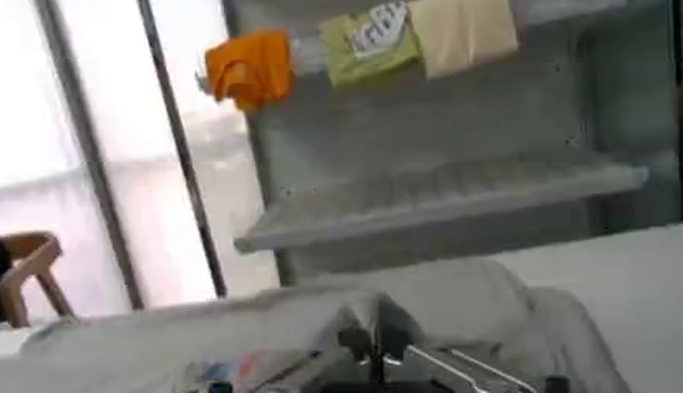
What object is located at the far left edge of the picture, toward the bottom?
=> A wooden chair
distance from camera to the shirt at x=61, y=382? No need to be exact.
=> 0.48 metres.
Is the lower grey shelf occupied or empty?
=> Empty
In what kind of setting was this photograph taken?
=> Indoors, beside large windows
